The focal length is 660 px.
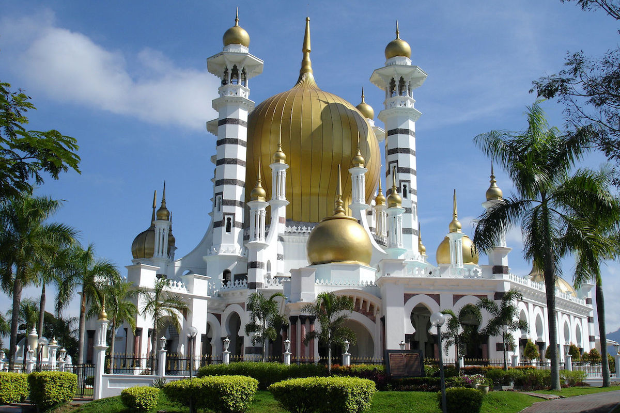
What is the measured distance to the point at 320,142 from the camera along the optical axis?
149 ft

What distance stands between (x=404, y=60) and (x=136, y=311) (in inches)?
1072

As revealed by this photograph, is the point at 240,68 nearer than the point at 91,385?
No

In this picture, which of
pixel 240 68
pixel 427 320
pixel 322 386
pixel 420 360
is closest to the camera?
pixel 322 386

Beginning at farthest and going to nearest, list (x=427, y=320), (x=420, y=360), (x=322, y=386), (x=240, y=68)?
(x=240, y=68), (x=427, y=320), (x=420, y=360), (x=322, y=386)

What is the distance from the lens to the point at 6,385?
21344mm

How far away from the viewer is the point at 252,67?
149 feet

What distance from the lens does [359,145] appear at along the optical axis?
46281mm

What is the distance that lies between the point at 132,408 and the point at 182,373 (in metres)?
6.98

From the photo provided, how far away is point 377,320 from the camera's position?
33.5 metres

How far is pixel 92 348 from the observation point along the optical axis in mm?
34312

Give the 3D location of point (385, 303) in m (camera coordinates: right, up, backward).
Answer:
(3.65, -4.71, -32.19)

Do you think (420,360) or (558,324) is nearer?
(420,360)

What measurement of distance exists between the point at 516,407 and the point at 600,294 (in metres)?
10.9

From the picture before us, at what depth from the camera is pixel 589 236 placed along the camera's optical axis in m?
22.1

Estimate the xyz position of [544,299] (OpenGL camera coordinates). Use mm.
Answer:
(13574, -5391, -38281)

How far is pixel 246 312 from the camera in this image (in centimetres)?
3678

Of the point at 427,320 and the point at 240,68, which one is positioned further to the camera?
the point at 240,68

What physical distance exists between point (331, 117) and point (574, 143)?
27048 mm

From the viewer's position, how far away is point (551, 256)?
2267 cm

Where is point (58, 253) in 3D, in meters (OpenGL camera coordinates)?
(-9.67, -1.80, -25.48)

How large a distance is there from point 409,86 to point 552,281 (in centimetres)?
2699

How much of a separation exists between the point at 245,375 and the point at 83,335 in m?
7.04
